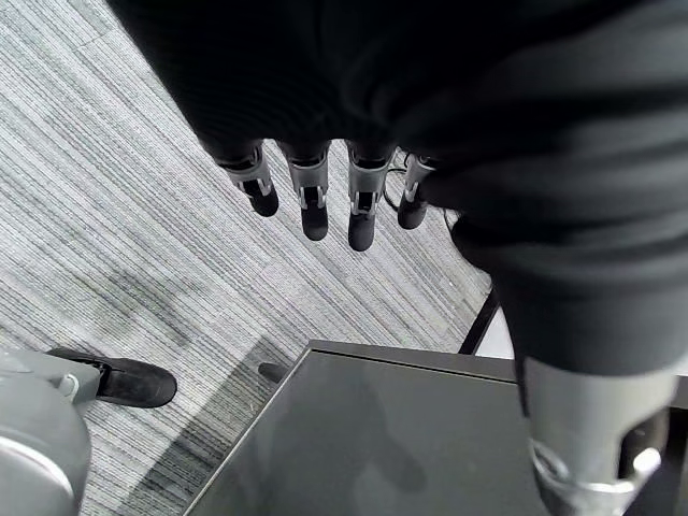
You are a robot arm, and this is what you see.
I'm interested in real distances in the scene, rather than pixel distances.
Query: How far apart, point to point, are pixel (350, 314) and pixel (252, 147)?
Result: 65.5 centimeters
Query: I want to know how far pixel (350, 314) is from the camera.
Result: 75.4 centimeters
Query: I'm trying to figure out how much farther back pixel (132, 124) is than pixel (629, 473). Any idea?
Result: 48.2 centimeters
